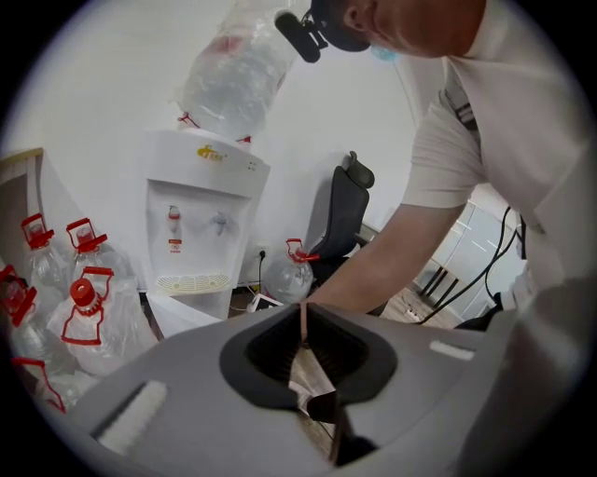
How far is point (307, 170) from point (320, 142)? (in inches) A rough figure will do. My estimate is 7 inches.
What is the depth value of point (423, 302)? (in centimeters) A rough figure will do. I'd estimate 186 centimeters.
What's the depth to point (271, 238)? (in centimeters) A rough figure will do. The camera is 84 centimeters from point (271, 238).
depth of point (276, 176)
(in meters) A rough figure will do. Roughly 0.66 meters.
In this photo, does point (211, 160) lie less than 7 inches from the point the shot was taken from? no
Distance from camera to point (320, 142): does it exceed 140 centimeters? no
